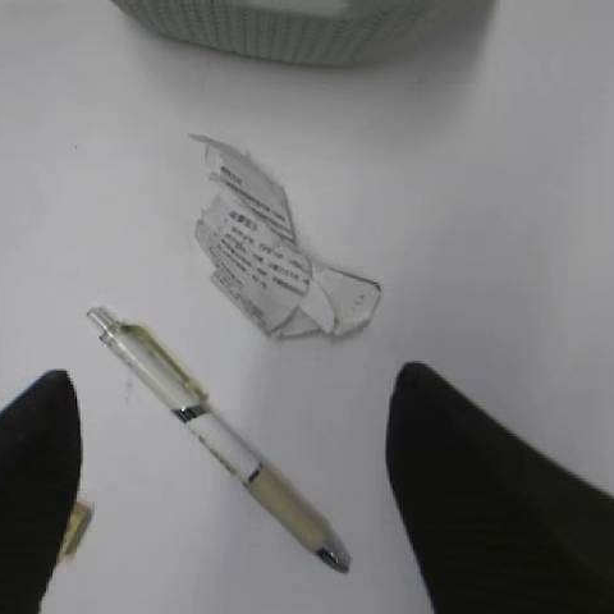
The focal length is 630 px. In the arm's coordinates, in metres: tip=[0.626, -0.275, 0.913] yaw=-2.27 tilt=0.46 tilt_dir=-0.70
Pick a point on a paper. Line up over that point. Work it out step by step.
Paper: pixel (266, 256)
Going straight down, the gripper lands at: (230, 354)
Offset right in the image ≈ 0.013 m
Offset up in the image ≈ 0.039 m
Image right, in the arm's axes = (cos(yaw), sin(yaw)) = (cos(-2.27), sin(-2.27)) = (-0.644, -0.765)
Image up, in the arm's axes = (-sin(yaw), cos(yaw)) = (0.765, -0.644)
Move = offset right × image right + offset up × image up = 0.013 × (-0.644, -0.765) + 0.039 × (0.765, -0.644) = (0.021, -0.035) m
New position = tip + move = (0.626, -0.275) + (0.021, -0.035) = (0.647, -0.310) m
Length of the move = √(0.021² + (-0.035)²) = 0.041 m
Lined up already (within 0.02 m)? 0.041 ≥ 0.02, so no
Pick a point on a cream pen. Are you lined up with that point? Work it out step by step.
Cream pen: pixel (216, 436)
Going straight down, the gripper lands at: (230, 354)
Offset right in the image ≈ -0.006 m
Offset up in the image ≈ -0.032 m
Image right, in the arm's axes = (cos(yaw), sin(yaw)) = (cos(-2.27), sin(-2.27)) = (-0.644, -0.765)
Image up, in the arm's axes = (-sin(yaw), cos(yaw)) = (0.765, -0.644)
Move = offset right × image right + offset up × image up = -0.006 × (-0.644, -0.765) + (-0.032) × (0.765, -0.644) = (-0.021, 0.025) m
New position = tip + move = (0.626, -0.275) + (-0.021, 0.025) = (0.605, -0.250) m
Length of the move = √((-0.021)² + 0.025²) = 0.033 m
Lined up (within 0.02 m)? 0.033 ≥ 0.02, so no
